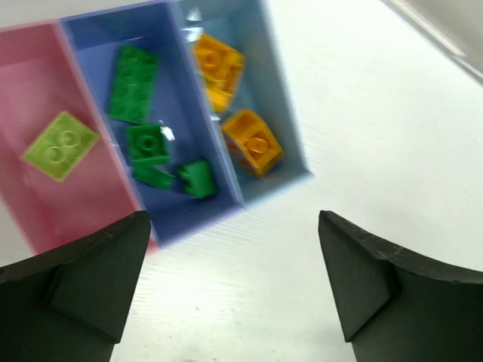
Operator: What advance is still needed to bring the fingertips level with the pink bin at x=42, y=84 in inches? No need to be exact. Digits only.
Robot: 5
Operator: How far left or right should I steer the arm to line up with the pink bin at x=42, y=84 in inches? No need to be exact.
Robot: 6 left
